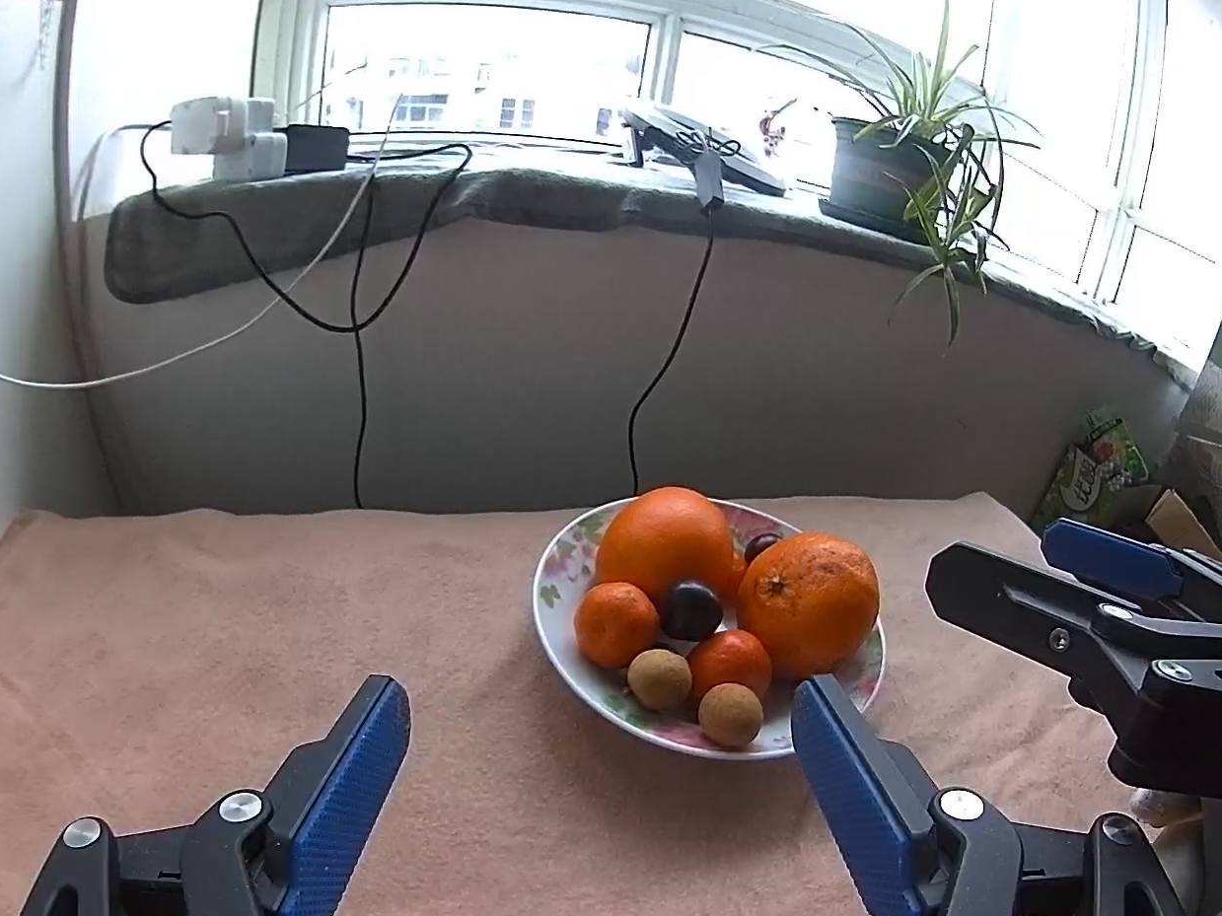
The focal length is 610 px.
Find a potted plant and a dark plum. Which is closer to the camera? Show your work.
Potted plant: pixel (908, 152), depth ≈ 43.8 cm
Dark plum: pixel (691, 610), depth ≈ 25.6 cm
Compare the depths: 25.6 < 43.8
Answer: dark plum
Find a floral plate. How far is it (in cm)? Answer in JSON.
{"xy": [864, 669], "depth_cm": 27.0}
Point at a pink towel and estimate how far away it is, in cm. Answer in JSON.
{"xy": [218, 655], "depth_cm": 25.5}
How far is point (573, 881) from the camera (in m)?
0.201
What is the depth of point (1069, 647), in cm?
9.0
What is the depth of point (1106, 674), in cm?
7.7
